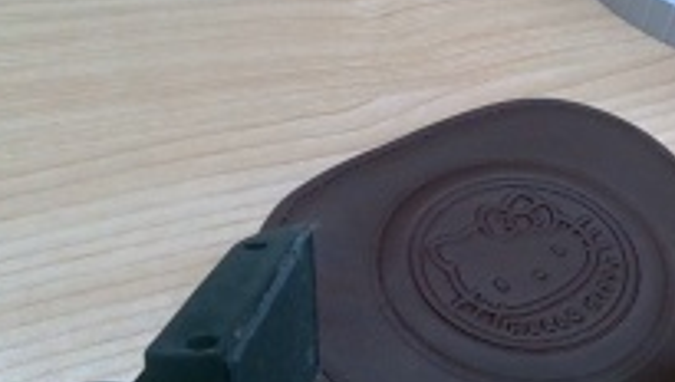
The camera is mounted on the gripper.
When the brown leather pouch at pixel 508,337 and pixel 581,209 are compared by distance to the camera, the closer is the brown leather pouch at pixel 508,337.
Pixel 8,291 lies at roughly 18 centimeters from the camera.
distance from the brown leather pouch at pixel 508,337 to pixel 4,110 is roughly 17 centimeters
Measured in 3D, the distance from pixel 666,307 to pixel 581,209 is 3 centimeters.
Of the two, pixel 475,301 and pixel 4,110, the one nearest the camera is pixel 475,301.
